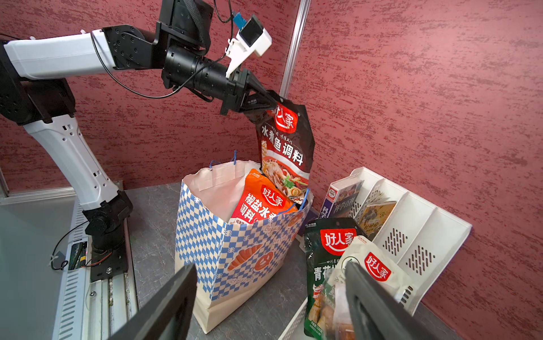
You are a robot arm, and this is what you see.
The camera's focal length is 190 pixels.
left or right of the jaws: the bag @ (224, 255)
Left
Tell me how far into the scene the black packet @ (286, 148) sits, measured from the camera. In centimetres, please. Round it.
42 centimeters
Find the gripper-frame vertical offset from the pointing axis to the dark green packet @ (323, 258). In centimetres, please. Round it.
Down by 29 centimeters
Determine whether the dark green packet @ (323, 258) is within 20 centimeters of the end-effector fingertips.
No
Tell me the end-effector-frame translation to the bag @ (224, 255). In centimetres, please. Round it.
Left by 8 centimeters; down by 18 centimeters; forward by 16 centimeters
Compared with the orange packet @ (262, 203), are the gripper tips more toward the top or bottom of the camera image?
Bottom
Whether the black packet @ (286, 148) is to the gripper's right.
Yes
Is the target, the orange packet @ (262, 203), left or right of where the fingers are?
Left
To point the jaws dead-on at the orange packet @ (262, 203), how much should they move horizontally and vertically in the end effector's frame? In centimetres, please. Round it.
Left by 2 centimeters; down by 24 centimeters
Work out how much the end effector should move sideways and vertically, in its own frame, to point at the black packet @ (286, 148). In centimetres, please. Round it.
Right by 4 centimeters; down by 7 centimeters
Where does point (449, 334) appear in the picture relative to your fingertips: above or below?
Below
